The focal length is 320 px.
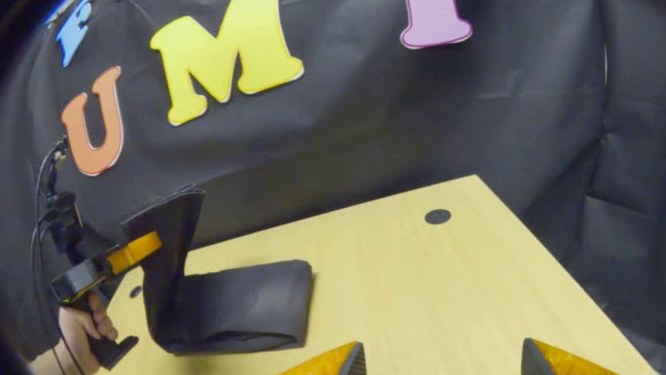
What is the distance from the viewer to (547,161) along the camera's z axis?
66.8 cm

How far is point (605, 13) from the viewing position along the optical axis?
1.361 ft

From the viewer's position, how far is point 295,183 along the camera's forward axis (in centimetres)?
78.3

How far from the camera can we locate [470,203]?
63.0 cm

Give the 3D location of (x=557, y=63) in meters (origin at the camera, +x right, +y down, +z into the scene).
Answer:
(0.494, -0.364, 0.550)

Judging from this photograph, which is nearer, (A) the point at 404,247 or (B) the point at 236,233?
(A) the point at 404,247

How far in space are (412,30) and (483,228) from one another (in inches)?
19.61

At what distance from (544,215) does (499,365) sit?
0.66 m

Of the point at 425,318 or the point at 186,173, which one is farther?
the point at 186,173

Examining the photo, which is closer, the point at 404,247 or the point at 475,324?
the point at 475,324

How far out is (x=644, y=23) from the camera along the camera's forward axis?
32.8 cm

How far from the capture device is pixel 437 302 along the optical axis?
0.41 meters

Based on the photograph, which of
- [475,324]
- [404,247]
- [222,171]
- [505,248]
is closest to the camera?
[475,324]

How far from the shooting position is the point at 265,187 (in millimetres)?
792

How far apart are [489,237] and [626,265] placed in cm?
61.3

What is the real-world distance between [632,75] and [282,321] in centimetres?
91.9

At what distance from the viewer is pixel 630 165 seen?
523 mm

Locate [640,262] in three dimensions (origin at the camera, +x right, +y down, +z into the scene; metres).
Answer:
(0.863, 0.233, 0.543)

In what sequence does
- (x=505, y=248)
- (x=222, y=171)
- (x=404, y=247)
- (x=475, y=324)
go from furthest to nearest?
1. (x=222, y=171)
2. (x=404, y=247)
3. (x=505, y=248)
4. (x=475, y=324)

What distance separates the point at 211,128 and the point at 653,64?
104.1 centimetres

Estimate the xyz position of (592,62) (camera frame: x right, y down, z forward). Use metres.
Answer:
(0.579, -0.381, 0.506)

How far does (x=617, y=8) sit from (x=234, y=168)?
3.354 ft

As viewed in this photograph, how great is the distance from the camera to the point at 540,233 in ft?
2.57
